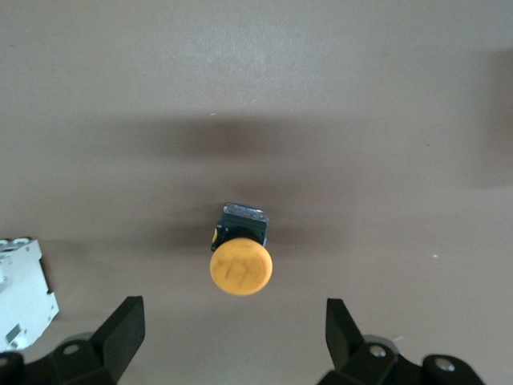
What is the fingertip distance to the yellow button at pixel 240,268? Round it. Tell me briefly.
Around 3 centimetres, I'd say.

